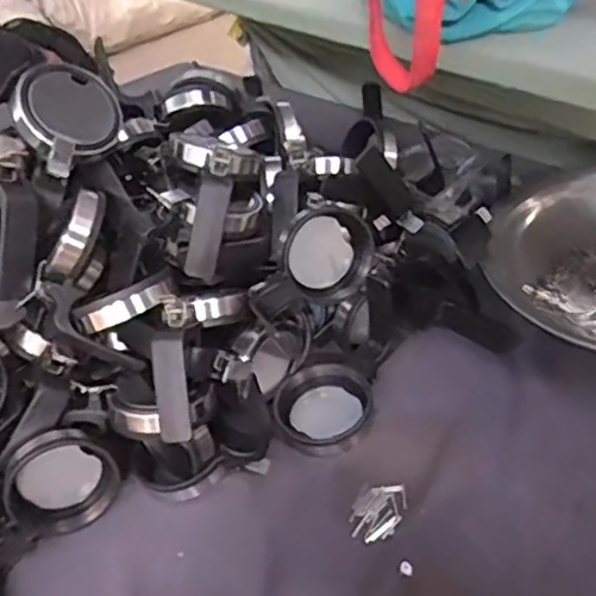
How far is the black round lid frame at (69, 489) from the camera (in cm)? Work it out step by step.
Endpoints: (2, 482), (121, 482)
Actual span ≈ 8.3 cm
Span in the image = 121 - 2 = 119 px
Focal length ≈ 700 px
Depth = focal length × actual span / span in the image = 700 × 8.3 / 119 = 48.8 cm
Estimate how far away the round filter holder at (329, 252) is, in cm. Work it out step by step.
Endpoints: (327, 203), (327, 305)
Actual span ≈ 7.8 cm
Span in the image = 305 - 203 = 102 px
Depth = focal length × actual span / span in the image = 700 × 7.8 / 102 = 53.5 cm
